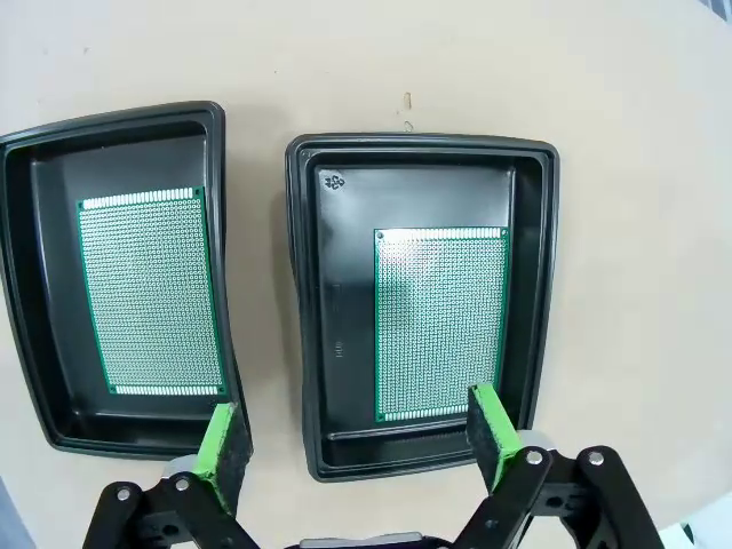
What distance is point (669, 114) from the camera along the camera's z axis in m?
0.23

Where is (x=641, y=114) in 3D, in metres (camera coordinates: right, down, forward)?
(0.194, -0.115, 0.228)

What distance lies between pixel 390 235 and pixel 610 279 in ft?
0.53

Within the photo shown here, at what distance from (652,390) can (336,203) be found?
0.30 meters

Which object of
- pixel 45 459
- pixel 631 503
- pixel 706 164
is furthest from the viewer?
pixel 706 164

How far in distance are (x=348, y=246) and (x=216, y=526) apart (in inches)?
6.35

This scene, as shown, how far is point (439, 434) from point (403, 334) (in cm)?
7.4

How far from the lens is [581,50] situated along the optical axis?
21.2 cm

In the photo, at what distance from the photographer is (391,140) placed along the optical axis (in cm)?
18.4

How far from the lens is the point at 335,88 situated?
199 millimetres

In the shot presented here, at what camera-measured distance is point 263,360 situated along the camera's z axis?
0.742 ft

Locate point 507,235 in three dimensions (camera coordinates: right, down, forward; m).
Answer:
(0.084, -0.026, 0.231)

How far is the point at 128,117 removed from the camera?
0.16 meters

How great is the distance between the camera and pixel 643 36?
0.707ft

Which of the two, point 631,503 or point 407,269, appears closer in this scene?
point 631,503

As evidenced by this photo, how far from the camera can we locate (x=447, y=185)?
0.720 ft

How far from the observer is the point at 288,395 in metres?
0.23

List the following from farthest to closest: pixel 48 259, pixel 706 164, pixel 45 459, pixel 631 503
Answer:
pixel 706 164, pixel 45 459, pixel 48 259, pixel 631 503

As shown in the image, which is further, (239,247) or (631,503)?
(239,247)

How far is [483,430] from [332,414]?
138mm

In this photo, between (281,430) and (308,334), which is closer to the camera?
(308,334)

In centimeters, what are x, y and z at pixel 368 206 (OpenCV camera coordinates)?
(0.2, -3.9, 21.6)

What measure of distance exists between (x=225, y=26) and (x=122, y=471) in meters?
0.28
